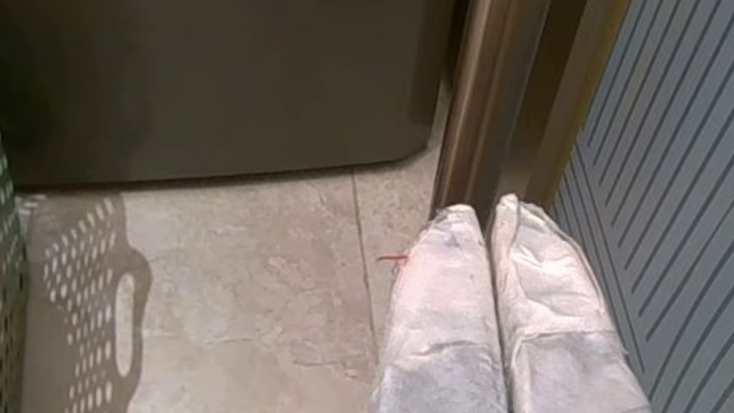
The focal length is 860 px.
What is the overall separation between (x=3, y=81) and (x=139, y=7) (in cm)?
14.7

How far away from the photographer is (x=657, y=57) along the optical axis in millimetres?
335

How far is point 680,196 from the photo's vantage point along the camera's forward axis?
1.072ft

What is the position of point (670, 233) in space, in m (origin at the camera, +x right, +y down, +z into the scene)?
(0.120, 0.011, 0.335)

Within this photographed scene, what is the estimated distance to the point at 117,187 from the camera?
912 millimetres

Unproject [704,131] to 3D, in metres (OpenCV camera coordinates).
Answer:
(0.122, -0.027, 0.308)

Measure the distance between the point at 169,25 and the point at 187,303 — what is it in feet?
0.866

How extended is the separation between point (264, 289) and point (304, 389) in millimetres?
117

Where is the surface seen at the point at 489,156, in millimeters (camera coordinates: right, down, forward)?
(46, -18, 326)

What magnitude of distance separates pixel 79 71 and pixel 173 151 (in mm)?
126

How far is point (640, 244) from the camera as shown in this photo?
35.9cm

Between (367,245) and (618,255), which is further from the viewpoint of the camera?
(367,245)

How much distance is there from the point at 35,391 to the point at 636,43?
63.0 centimetres

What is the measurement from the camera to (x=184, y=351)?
809 mm

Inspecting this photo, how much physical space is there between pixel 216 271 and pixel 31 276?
174 millimetres

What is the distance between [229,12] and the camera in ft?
2.432

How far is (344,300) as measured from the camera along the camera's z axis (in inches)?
33.78

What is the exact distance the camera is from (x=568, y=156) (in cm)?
41.6

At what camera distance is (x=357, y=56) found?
2.642ft
